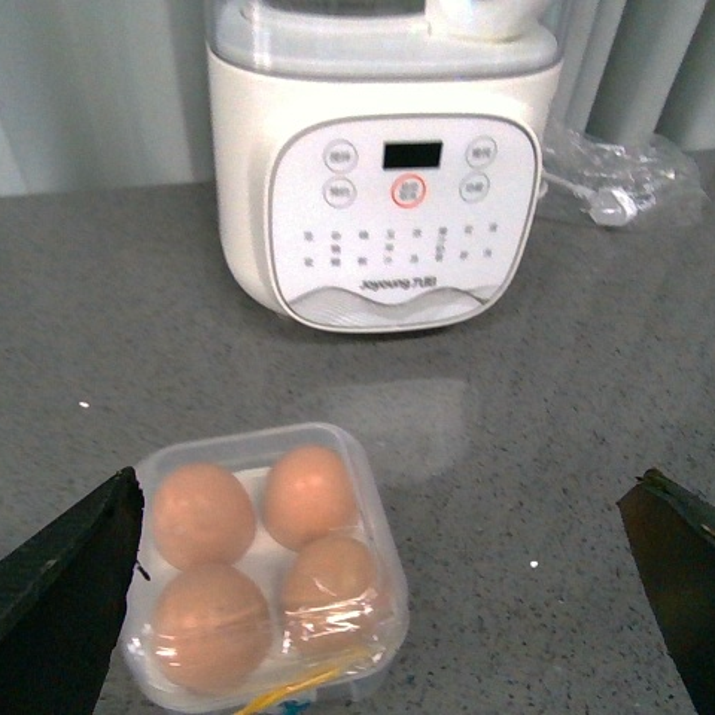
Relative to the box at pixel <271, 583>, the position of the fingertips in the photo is higher.
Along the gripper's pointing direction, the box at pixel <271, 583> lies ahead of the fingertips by 0.07 meters.
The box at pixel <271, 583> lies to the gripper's left.
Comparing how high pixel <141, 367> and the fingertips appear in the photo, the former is higher.
